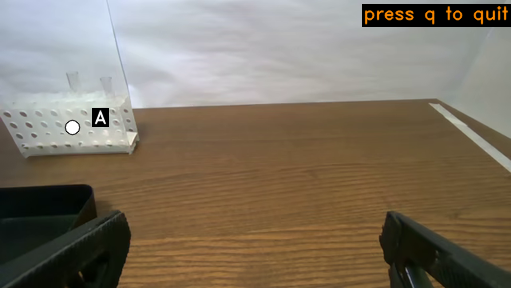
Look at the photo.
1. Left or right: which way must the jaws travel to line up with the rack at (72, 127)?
Left.
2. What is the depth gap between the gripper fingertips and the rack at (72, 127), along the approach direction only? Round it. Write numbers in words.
Twenty-seven centimetres.
